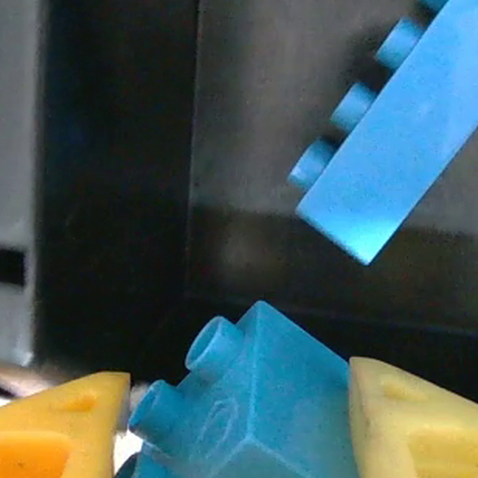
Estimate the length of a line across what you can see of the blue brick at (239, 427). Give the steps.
Actual size ≈ 2.7 cm
Endpoints: (129, 427), (349, 427)
Size in the image = 349 - 129 = 220 px
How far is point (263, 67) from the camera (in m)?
0.155
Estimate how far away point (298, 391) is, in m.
0.078
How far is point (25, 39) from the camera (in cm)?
8.7
